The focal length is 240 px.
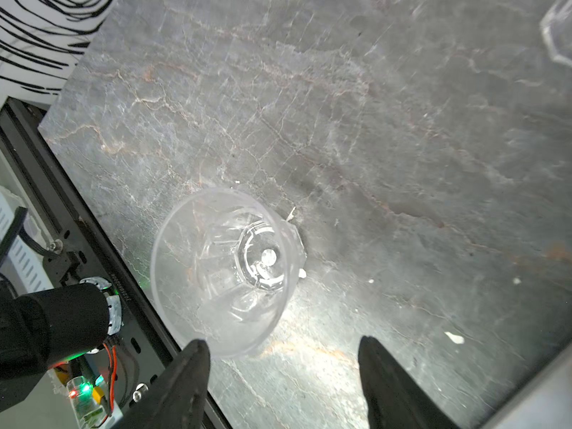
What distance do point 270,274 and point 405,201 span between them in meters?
0.12

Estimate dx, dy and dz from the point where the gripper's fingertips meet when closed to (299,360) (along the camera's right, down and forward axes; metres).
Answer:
(0.014, 0.063, 0.105)

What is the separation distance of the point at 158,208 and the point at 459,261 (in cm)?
27.0

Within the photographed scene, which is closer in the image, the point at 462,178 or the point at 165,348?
the point at 462,178

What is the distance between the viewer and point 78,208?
277 mm

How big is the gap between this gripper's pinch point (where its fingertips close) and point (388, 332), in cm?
12.3

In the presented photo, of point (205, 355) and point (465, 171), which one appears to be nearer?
point (205, 355)

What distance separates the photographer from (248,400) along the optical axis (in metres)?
0.21

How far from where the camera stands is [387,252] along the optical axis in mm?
186

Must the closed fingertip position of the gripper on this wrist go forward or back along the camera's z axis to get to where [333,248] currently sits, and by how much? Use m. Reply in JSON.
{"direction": "forward", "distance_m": 0.103}

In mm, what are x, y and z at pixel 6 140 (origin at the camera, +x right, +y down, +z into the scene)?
(-387, -96, 325)

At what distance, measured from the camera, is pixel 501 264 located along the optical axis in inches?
6.55

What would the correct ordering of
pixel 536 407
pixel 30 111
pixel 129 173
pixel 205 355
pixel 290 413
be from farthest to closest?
1. pixel 30 111
2. pixel 129 173
3. pixel 290 413
4. pixel 536 407
5. pixel 205 355

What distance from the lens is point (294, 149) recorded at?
211 mm

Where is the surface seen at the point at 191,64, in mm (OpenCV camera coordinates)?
(-98, -145, 246)

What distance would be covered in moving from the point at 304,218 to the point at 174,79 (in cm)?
19.6

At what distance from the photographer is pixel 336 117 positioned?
0.665 ft

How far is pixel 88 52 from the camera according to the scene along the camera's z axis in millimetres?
290

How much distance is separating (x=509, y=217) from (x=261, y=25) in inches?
9.93

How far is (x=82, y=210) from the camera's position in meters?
0.28

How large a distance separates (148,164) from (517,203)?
1.054 ft

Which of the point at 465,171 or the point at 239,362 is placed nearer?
the point at 465,171

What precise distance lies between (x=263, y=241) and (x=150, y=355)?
0.15 m

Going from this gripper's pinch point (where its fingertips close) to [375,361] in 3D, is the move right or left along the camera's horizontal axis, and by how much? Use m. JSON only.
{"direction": "right", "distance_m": 0.032}

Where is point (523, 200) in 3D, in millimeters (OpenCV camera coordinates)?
(161, -9, 165)

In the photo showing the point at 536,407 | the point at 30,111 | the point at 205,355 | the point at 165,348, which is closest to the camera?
the point at 205,355

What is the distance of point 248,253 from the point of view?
20.9 cm
